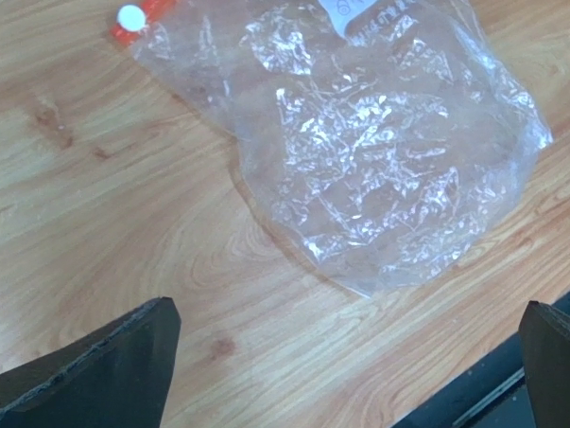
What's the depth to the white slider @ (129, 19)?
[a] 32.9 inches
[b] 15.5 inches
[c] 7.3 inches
b
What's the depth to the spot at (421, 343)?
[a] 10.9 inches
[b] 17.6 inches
b
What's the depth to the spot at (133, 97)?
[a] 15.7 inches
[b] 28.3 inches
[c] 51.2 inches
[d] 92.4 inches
a
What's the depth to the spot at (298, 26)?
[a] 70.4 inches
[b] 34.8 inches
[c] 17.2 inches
c
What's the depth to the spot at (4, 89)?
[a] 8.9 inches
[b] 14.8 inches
b
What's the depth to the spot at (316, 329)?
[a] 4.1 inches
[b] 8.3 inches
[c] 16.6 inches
c
